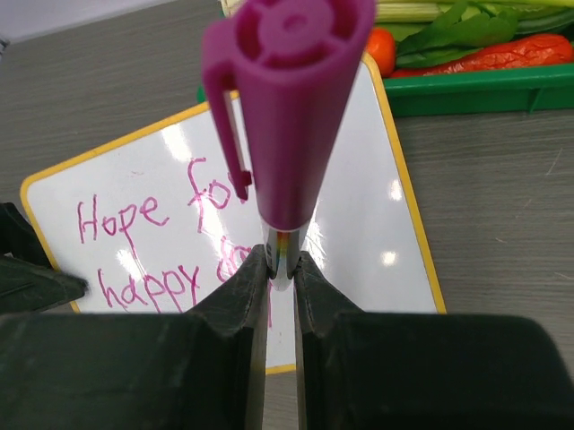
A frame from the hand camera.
**In terms of depth, which comes first from the camera: pixel column 106, row 75 or pixel column 545, row 227? Answer in a sentence.**
Of pixel column 106, row 75 and pixel column 545, row 227, the shallower in depth is pixel column 545, row 227.

**Estimate depth: pixel column 417, row 297. Answer in a sentence.**
The range from the camera to pixel column 417, row 297 is 24.5 centimetres.

**Checking: how far is pixel column 52, row 116 from pixel column 106, row 75? Answer in a sentence.**
In the real scene, pixel column 52, row 116 and pixel column 106, row 75 are separated by 10.9 centimetres, point to point.

**For the log: distance between pixel column 192, row 103 and pixel column 429, row 74? Answer in a sentence.**
A string stretched from pixel column 192, row 103 to pixel column 429, row 74 would measure 28.9 centimetres.

**How long would a straight line from pixel column 545, row 227 to pixel column 199, row 164 be? Answer in a sentence.**
The vector from pixel column 545, row 227 to pixel column 199, row 164 has a length of 27.0 centimetres.

**Tell me: pixel column 199, row 164 or pixel column 52, row 116, which is nearer the camera? Answer in a sentence.**
Looking at pixel column 199, row 164 and pixel column 52, row 116, what sits nearer the lens is pixel column 199, row 164.

**is pixel column 429, row 74 closer than 37 centimetres to the camera**
yes

**i need the depth for pixel column 192, row 103
Answer in a sentence.**
Pixel column 192, row 103 appears at a camera distance of 44.8 centimetres.

